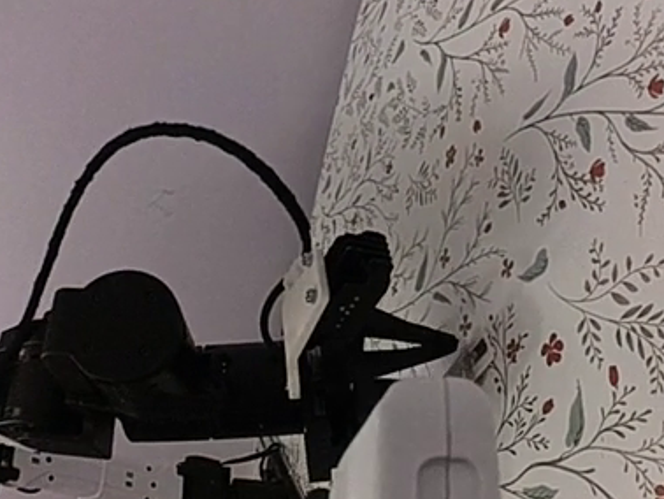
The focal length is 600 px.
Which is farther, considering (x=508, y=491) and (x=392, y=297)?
(x=392, y=297)

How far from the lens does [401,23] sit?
61.4 centimetres

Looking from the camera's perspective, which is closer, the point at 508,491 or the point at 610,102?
the point at 610,102

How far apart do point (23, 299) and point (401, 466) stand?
2.797ft

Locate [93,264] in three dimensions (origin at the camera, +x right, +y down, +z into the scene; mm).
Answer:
(-337, 24, 808)

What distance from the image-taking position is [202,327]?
85.6 cm

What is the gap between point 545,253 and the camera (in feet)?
1.01

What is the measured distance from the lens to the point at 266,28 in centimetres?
82.8

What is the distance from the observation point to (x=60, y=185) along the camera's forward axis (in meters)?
0.78

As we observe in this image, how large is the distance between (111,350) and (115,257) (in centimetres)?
59.2

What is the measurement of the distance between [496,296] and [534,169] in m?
0.08

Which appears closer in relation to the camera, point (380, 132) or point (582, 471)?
point (582, 471)

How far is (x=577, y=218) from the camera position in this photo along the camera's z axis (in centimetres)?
28.8

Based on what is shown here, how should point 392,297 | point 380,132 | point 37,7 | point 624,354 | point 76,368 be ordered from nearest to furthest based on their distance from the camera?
1. point 624,354
2. point 76,368
3. point 392,297
4. point 380,132
5. point 37,7

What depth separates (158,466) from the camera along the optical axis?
2.016ft

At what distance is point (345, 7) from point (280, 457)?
64.3 cm

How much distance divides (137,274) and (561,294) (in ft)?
0.69

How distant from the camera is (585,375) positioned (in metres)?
0.26

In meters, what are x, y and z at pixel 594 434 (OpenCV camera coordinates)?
(0.117, 0.086, 0.247)

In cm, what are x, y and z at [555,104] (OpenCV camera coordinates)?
(12.7, -8.2, 31.9)

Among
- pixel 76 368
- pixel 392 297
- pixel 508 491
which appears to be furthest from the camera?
pixel 392 297

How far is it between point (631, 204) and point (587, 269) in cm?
4.0

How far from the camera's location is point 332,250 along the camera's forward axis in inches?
11.27
